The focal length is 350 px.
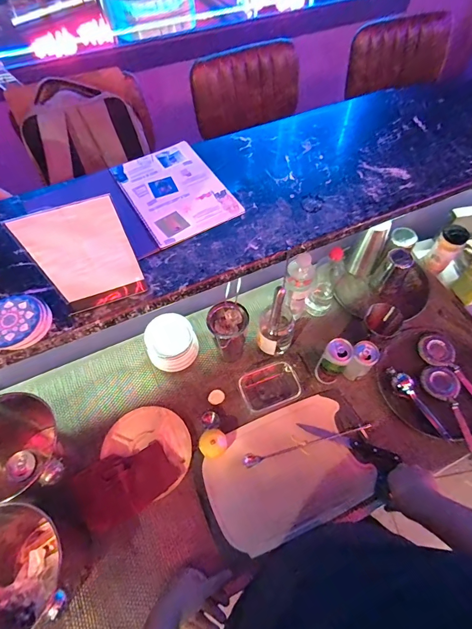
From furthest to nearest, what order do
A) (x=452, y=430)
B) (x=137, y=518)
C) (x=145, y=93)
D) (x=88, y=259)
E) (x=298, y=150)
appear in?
(x=145, y=93) > (x=298, y=150) > (x=452, y=430) > (x=137, y=518) > (x=88, y=259)

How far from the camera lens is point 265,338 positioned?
0.835 metres

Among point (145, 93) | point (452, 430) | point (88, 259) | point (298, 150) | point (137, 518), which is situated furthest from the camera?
point (145, 93)

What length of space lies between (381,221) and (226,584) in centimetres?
81.9

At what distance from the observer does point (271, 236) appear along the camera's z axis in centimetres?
73.8

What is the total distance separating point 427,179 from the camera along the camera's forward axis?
0.822 metres

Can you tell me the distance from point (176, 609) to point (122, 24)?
249.5 centimetres

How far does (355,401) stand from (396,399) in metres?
0.094

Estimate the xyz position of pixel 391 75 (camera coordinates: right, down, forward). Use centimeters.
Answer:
(63.0, -96.6, 140.8)

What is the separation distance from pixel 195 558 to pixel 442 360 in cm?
73.0

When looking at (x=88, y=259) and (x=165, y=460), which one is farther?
(x=165, y=460)

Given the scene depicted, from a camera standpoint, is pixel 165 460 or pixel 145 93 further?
pixel 145 93

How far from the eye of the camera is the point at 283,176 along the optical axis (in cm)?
84.0

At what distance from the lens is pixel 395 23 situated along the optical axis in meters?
1.240

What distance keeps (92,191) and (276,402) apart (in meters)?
0.667

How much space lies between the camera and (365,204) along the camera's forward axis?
79.0 centimetres

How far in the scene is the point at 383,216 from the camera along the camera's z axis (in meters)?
0.787

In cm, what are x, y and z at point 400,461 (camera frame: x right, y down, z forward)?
(35.7, 31.8, 75.4)

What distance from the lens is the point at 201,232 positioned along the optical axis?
0.749m

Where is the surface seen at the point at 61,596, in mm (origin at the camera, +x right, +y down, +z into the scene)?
(-270, 435, 538)

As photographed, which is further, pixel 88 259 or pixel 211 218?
pixel 211 218

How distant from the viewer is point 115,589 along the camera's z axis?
2.207 ft

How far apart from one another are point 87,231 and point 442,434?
83.7 centimetres
